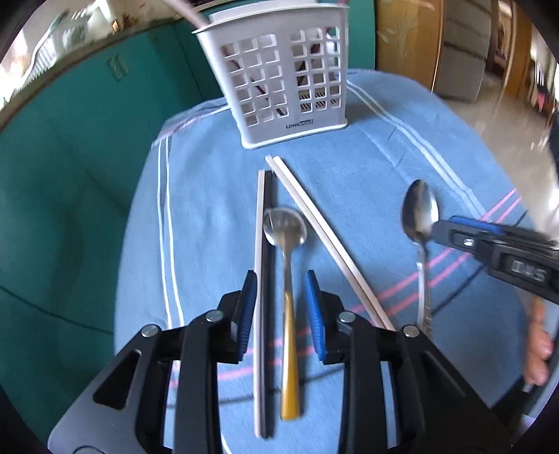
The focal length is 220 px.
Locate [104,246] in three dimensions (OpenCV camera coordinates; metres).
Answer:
(-0.480, 0.069, 0.442)

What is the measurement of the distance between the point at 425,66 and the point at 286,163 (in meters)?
1.128

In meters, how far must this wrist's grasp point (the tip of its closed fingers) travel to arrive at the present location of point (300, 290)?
0.036

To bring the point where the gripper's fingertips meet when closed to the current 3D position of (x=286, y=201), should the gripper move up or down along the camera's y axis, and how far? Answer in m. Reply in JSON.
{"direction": "up", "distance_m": 0.054}

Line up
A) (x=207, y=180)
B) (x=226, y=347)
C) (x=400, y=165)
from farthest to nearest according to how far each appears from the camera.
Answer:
1. (x=207, y=180)
2. (x=400, y=165)
3. (x=226, y=347)

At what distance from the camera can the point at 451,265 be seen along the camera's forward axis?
141 mm

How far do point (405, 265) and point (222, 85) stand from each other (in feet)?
0.782

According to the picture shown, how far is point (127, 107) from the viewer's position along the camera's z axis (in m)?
0.546

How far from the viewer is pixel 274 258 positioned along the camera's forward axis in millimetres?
175

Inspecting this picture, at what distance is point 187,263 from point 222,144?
0.164 metres

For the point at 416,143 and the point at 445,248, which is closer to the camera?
the point at 445,248

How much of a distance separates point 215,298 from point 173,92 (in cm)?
115.7

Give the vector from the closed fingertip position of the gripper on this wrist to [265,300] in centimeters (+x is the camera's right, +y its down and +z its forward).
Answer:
(-1.1, 2.6, 2.6)

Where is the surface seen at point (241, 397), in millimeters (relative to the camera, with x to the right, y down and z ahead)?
(-28, 129, 117)

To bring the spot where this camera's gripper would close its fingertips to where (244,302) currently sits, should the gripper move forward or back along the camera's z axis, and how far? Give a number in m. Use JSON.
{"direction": "back", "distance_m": 0.039}

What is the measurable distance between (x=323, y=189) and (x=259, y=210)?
0.065m

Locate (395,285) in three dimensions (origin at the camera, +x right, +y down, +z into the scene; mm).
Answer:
(90, 50, 146)

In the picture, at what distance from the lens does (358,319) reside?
0.246 ft

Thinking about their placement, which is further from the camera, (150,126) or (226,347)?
(150,126)

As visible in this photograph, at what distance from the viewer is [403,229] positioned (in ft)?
0.549

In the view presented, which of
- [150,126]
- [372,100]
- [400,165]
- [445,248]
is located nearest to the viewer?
[445,248]

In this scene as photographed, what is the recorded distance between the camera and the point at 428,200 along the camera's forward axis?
0.509 feet

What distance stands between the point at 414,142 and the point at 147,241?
1.109 feet

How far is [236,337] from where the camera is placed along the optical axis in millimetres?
72

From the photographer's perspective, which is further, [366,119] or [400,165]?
[366,119]

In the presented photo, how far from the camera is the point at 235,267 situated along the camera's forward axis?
0.575 feet

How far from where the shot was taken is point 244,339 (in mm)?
75
